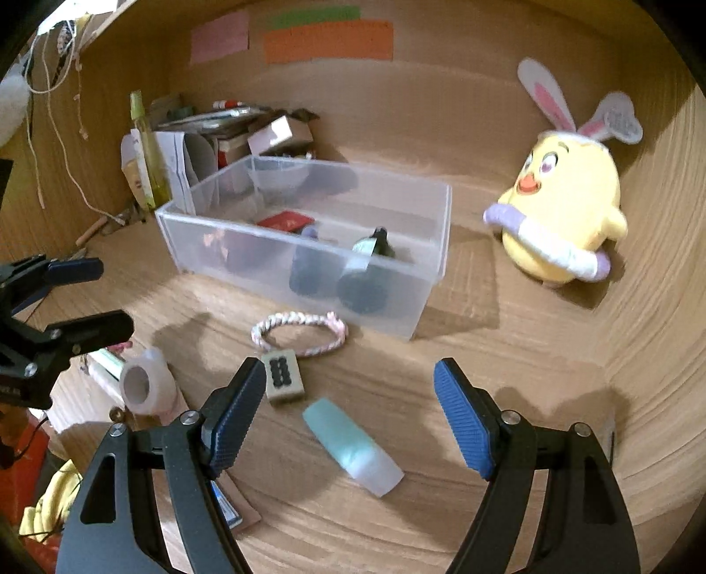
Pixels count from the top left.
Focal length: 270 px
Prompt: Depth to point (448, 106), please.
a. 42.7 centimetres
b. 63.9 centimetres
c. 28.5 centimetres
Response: c.

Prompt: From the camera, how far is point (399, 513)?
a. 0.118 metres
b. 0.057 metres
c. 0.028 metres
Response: a.

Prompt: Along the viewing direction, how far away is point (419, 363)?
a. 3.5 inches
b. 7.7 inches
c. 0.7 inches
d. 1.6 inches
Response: b.

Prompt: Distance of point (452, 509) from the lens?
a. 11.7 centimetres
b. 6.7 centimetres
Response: a.

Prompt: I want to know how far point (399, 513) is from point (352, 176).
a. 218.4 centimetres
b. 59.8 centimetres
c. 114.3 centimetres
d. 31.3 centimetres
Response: d.

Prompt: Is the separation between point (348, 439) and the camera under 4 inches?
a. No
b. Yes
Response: a.

